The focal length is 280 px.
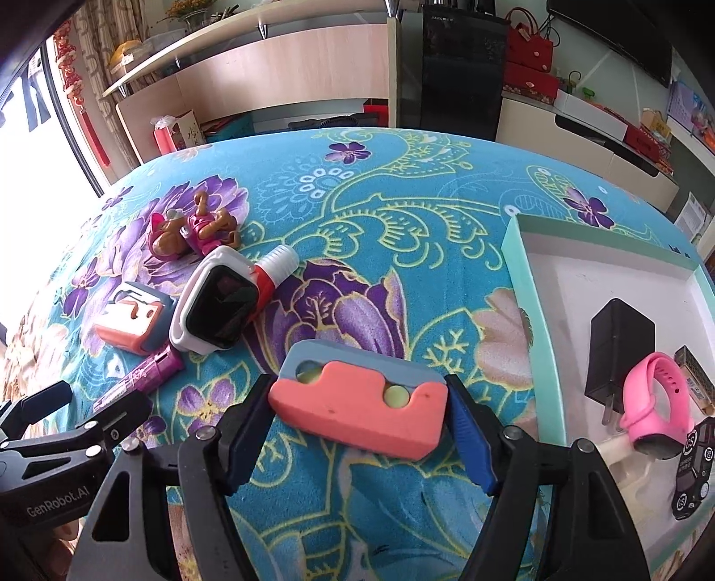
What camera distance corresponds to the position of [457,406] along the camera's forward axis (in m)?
0.093

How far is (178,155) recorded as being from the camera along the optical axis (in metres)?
0.309

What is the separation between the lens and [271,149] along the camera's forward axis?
0.263m

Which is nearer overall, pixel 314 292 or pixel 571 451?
pixel 571 451

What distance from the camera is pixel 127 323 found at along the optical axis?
12.8 centimetres

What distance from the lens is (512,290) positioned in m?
0.146

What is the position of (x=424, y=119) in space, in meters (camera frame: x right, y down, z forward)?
(0.280, -0.772, 0.911)

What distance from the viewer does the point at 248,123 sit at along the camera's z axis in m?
1.280

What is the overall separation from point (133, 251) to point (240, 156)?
6.35 inches

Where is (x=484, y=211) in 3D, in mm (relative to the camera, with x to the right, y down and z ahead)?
(97, -72, 182)

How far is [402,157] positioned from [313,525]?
274mm

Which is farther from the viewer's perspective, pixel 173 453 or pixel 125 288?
pixel 125 288

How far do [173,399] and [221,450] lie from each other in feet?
0.264

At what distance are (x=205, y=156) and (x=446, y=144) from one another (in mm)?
302

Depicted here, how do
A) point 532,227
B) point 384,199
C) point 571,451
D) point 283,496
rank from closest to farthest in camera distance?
point 571,451
point 283,496
point 532,227
point 384,199

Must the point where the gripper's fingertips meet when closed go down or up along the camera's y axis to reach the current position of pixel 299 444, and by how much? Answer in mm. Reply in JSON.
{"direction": "down", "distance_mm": 25}

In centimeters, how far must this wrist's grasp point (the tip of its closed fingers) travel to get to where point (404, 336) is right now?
3.3

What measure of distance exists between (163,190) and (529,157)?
435 millimetres

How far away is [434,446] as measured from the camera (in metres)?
0.088

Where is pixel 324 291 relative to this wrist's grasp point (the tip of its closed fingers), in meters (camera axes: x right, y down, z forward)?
(-0.019, -0.046, 0.026)

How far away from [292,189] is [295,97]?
1.277 meters

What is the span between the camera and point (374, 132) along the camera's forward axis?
0.253 metres

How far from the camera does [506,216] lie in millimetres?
178

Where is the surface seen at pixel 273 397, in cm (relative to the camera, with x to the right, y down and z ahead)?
(-3.3, 3.5, 10.0)

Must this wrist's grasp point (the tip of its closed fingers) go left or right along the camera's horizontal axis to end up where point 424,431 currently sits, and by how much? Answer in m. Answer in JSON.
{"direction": "right", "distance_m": 0.024}

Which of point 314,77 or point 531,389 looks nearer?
point 531,389

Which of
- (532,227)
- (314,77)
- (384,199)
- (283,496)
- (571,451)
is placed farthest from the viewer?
(314,77)
